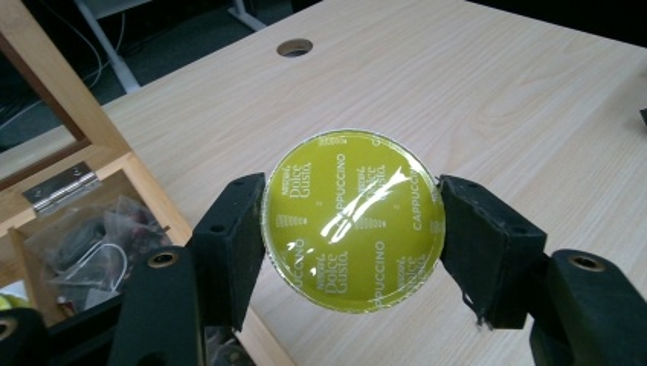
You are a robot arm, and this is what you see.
The yellow-green Dolce Gusto cappuccino capsule located at (353, 221) sits 8.4 centimeters from the camera.
The surface at (391, 214) sits 8.5 centimeters from the camera.
The surface at (525, 131) sits 30.7 centimeters from the camera.
The surface at (90, 249) sits 19.9 centimeters from the camera.
The surface at (319, 81) sits 39.0 centimeters from the camera.
The surface at (162, 37) sits 193.6 centimeters from the camera.
